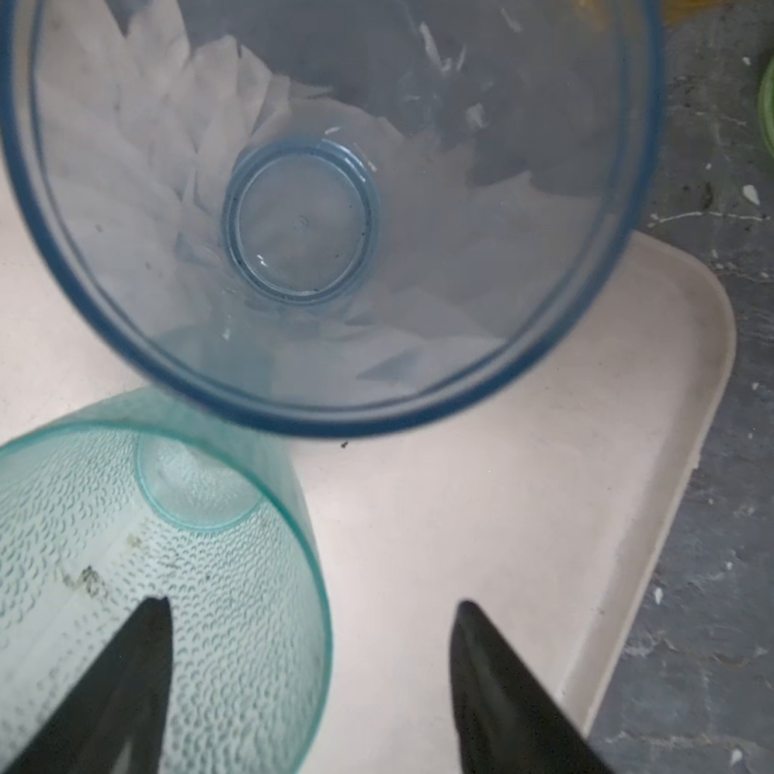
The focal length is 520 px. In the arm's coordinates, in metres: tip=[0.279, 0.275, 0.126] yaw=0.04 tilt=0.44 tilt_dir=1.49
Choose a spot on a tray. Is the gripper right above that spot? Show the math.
Tray: at (511, 507)
Going straight down, the gripper lands at: (319, 623)
Error right in the image ~ 0.085 m
Error up in the image ~ -0.021 m, ignoring height (the point only appears above the landing spot because of the viewpoint)
Image right, in the arm's axes = (cos(yaw), sin(yaw)) = (cos(0.04), sin(0.04)) = (0.999, 0.040)
Image up, in the arm's axes = (-sin(yaw), cos(yaw)) = (-0.040, 0.999)
Move = error right * image right + error up * image up = 0.085 * (0.999, 0.040) + (-0.021) * (-0.040, 0.999) = (0.086, -0.018) m
Goal = tip + move = (0.279, 0.275) + (0.086, -0.018) = (0.365, 0.257) m
Distance to move = sqrt(0.086**2 + (-0.018)**2) = 0.088 m
Lined up (within 0.02 m)? 0.088 >= 0.02, so no
